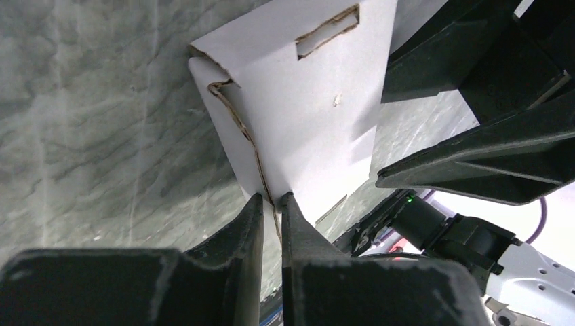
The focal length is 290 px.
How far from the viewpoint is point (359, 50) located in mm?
113

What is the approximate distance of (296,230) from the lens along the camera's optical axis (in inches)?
3.74

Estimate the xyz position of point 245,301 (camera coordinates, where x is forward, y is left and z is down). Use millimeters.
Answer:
(67, 10, 31)

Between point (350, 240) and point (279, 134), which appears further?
point (350, 240)

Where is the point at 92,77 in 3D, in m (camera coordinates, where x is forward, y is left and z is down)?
(0.083, 0.055, -0.025)

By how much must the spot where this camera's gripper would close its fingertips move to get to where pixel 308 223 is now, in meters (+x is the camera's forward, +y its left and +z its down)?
(-0.048, -0.013, 0.003)

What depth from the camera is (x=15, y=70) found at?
0.233 ft

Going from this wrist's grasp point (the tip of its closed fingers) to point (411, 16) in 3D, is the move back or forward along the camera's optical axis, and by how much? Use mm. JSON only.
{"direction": "forward", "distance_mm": 29}

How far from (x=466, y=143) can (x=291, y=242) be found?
9.0cm

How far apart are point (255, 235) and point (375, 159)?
21.4 cm

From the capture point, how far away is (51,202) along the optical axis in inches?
3.74

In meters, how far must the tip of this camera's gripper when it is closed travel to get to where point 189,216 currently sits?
0.043

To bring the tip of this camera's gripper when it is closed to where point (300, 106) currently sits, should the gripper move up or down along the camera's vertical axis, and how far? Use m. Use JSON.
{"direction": "up", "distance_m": 0.039}

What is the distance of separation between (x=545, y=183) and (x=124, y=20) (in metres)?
0.187

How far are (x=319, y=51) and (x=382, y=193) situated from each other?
0.301 m

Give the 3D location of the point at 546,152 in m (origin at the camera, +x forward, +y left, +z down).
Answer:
(0.135, -0.121, -0.006)

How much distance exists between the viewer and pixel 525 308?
1.056ft

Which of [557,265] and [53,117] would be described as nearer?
[53,117]

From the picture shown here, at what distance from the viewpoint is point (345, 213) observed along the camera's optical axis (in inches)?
12.41

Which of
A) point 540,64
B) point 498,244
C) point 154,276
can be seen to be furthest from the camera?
point 498,244

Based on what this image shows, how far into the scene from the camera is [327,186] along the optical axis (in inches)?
6.46

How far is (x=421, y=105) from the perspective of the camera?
0.282 meters

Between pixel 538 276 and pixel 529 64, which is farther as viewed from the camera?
pixel 538 276

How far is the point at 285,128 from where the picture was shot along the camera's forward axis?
0.110 metres

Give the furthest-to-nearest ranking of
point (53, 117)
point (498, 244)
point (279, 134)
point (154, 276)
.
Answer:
1. point (498, 244)
2. point (279, 134)
3. point (53, 117)
4. point (154, 276)

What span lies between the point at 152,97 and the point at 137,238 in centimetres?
6.8

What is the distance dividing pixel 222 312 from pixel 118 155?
0.235 ft
